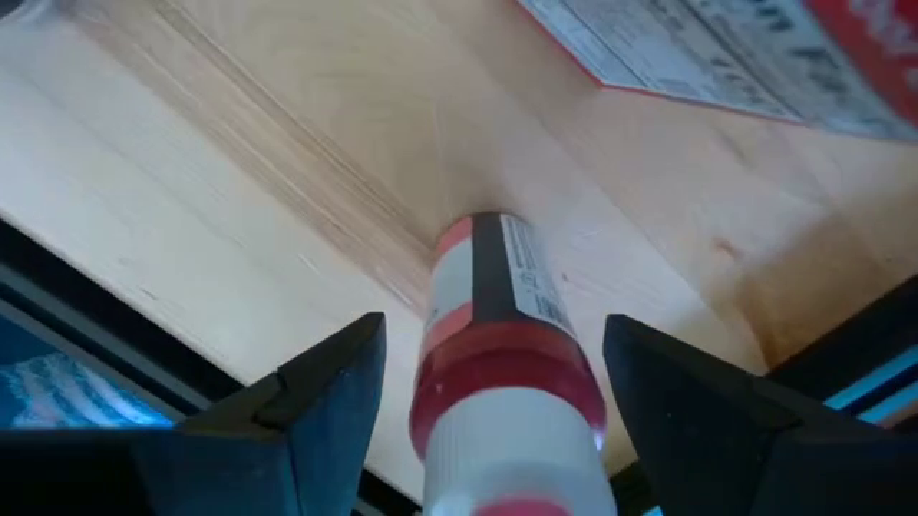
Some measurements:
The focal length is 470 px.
**Question:** Tell me the distance from the viewpoint to the small bottle.
[A] 3.5 cm [B] 7.4 cm
**Answer:** [B] 7.4 cm

**Question:** what's the side-to-side gap from the fingers to the small bottle
**Answer:** left by 0.4 cm

